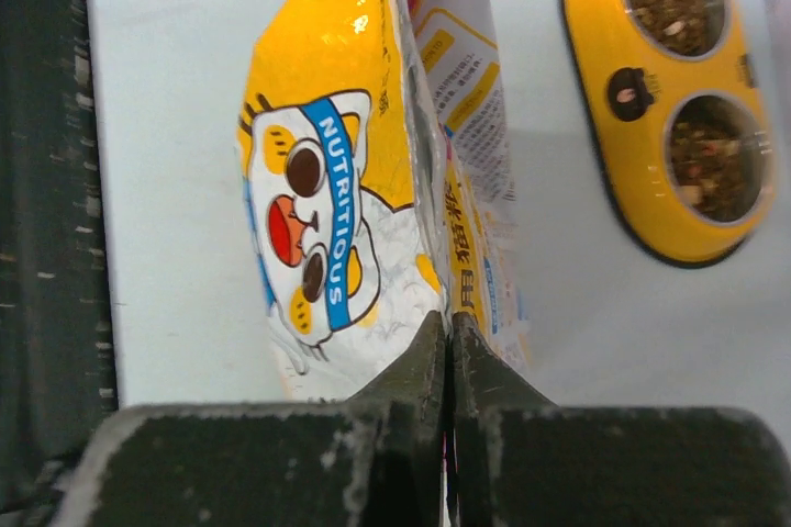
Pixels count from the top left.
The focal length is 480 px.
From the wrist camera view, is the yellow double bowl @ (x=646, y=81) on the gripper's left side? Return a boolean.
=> False
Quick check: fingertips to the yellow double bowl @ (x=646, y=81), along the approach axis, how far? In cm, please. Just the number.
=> 34
